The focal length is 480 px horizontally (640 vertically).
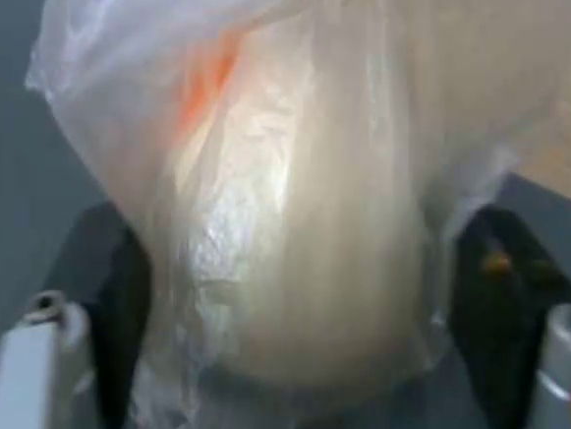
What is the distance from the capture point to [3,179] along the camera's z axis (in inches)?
5.75

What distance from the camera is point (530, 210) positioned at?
0.158 m

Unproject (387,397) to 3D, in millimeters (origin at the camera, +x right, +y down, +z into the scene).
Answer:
(26, 35, 126)

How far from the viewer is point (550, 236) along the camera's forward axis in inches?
6.02

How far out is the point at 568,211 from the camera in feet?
0.523

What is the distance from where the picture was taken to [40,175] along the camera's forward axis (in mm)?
148

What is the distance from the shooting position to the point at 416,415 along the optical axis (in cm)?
12.4

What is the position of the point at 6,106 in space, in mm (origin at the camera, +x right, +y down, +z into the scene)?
(-98, -28, 160)

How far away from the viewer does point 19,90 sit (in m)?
0.164

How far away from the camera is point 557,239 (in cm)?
15.3

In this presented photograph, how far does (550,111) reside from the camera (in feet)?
0.603
